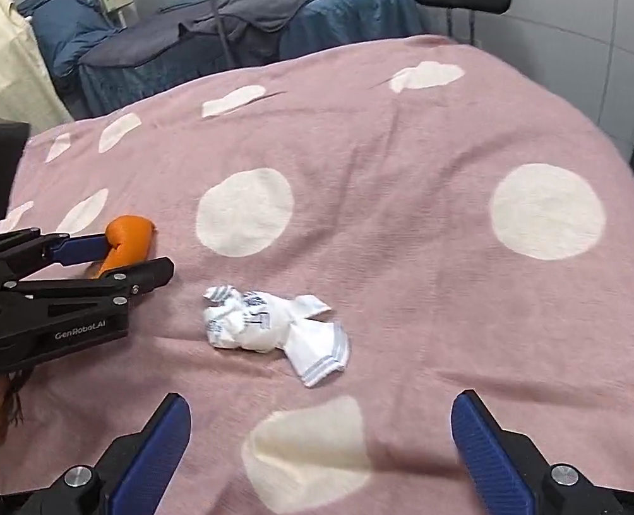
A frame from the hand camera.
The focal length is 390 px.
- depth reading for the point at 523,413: 0.111m
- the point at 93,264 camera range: 0.248m
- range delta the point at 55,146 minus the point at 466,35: -0.450m
